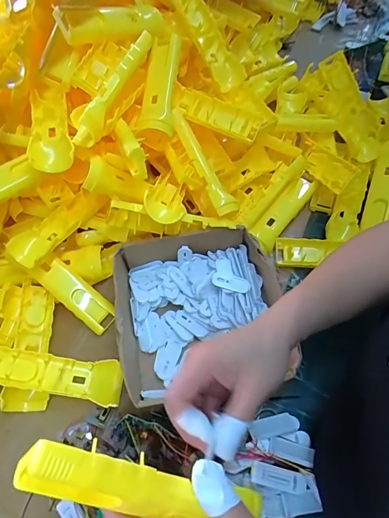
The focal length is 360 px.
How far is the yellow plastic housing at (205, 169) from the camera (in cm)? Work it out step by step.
Endpoints: (173, 109), (230, 213)
True span ~ 15.9 cm
Apparent span = sqrt((230 - 173)**2 + (213 - 109)**2) = 119 px
Depth = focal length * true span / apparent span = 360 * 15.9 / 119 = 48.1 cm
